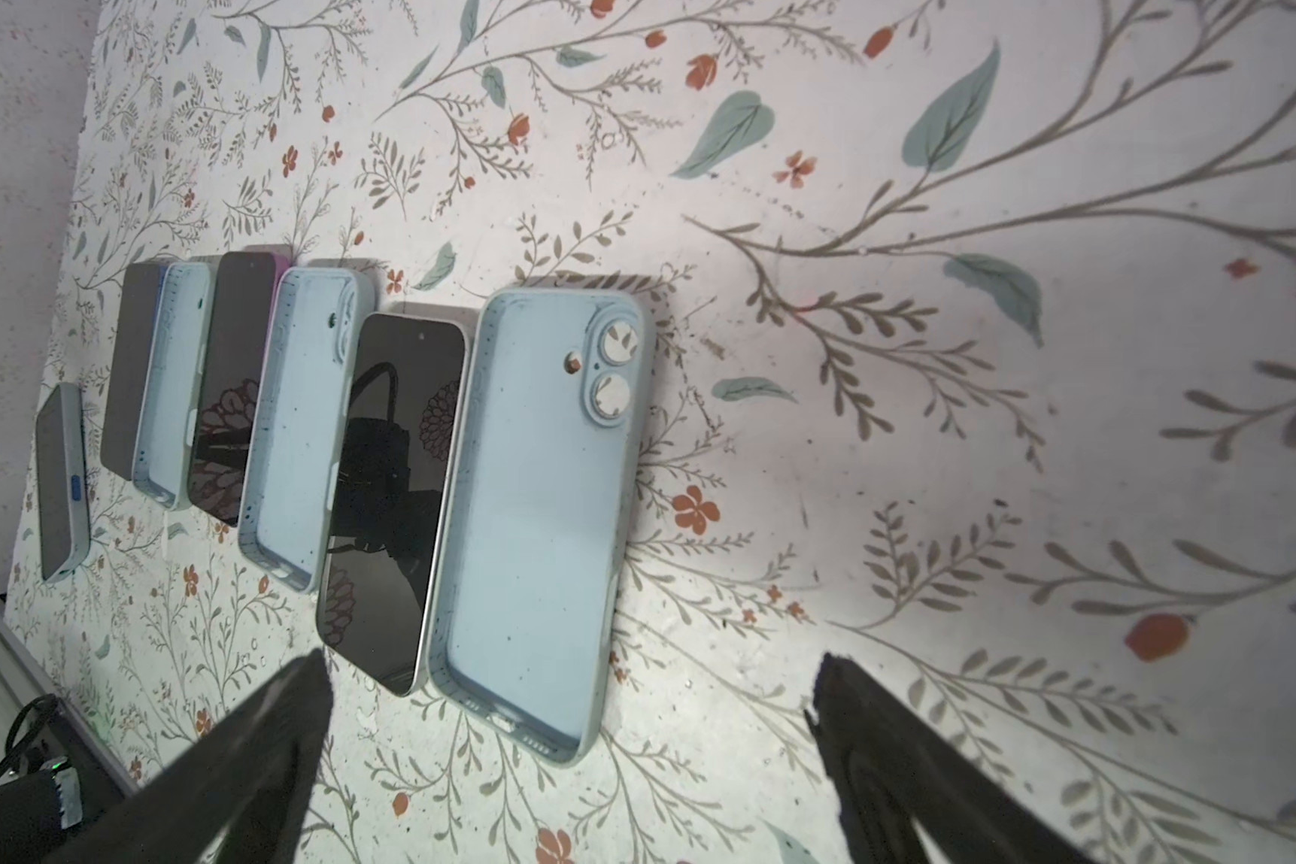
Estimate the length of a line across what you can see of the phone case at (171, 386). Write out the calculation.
Actual span ~ 15.4 cm
Edge pixels: (157, 499), (187, 263)
Span in the image = sqrt((187 - 157)**2 + (499 - 263)**2) = 238 px
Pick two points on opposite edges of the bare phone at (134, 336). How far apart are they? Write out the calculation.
Actual span ~ 14.8 cm
Edge pixels: (112, 471), (147, 261)
Span in the image = sqrt((147 - 112)**2 + (471 - 261)**2) = 213 px
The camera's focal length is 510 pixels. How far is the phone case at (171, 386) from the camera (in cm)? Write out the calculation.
Distance = focal length * actual span / span in the image = 510 * 15.4 / 238 = 33.0 cm
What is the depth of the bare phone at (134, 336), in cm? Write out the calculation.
Distance = focal length * actual span / span in the image = 510 * 14.8 / 213 = 35.4 cm
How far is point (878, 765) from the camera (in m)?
0.08
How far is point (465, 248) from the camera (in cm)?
22.1
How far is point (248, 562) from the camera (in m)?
0.27
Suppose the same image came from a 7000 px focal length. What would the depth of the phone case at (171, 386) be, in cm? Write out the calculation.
Distance = focal length * actual span / span in the image = 7000 * 15.4 / 238 = 452.9 cm
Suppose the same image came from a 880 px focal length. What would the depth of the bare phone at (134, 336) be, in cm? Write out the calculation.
Distance = focal length * actual span / span in the image = 880 * 14.8 / 213 = 61.1 cm
